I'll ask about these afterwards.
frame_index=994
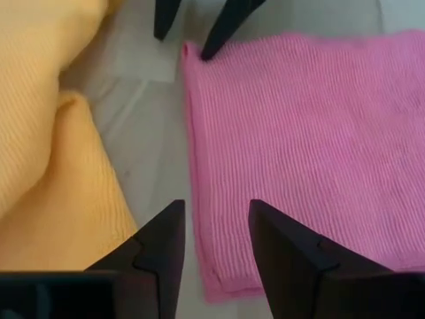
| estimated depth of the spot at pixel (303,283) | 68 mm |
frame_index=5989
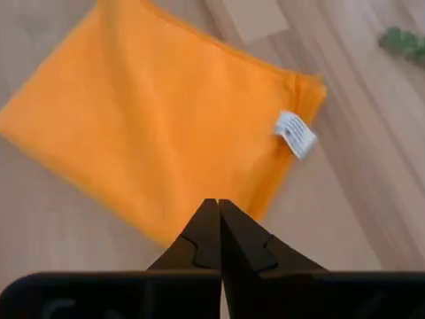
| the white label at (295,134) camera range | 203 mm |
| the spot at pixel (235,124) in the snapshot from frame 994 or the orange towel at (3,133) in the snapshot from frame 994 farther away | The spot at pixel (235,124) in the snapshot from frame 994 |
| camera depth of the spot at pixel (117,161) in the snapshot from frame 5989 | 199 mm |
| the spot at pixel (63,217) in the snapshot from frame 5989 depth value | 186 mm |
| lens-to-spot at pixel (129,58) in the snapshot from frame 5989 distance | 224 mm |
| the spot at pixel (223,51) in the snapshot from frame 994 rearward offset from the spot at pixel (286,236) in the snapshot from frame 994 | 108 mm |
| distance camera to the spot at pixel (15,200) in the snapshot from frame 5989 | 189 mm |
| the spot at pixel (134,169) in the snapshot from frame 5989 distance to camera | 197 mm |
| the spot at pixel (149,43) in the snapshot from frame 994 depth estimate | 181 mm |
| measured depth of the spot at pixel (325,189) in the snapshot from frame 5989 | 197 mm |
